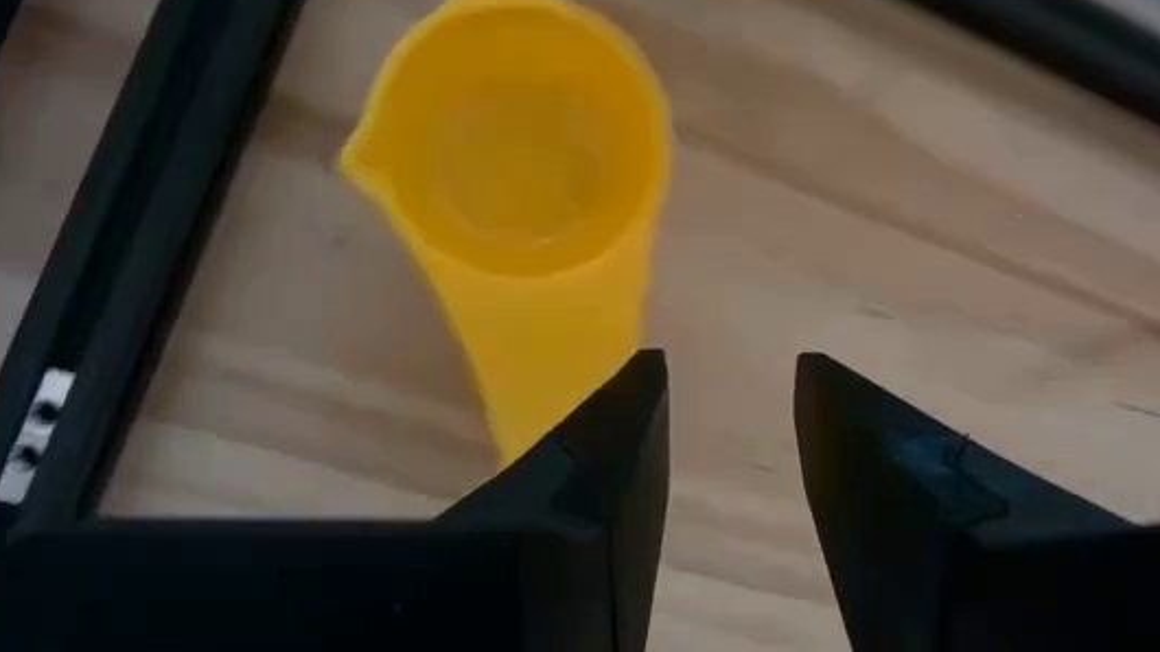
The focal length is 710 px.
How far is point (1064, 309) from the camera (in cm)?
23.4
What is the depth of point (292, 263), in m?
0.178
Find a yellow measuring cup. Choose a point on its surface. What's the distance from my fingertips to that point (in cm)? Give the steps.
Where the fingertips would meet: pixel (742, 389), depth ≈ 11.0 cm
Yellow measuring cup: pixel (504, 152), depth ≈ 18.5 cm
Forward = object depth − fingertip depth = 18.5 − 11.0 = 7.5 cm
Right of the fingertips ≈ -5.5 cm
Down from the fingertips ≈ -4.9 cm
Distance = √(forward² + right² + down²) = √(7.5² + (-5.5)² + (-4.9)²) = 10.5 cm
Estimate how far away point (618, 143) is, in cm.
18.0
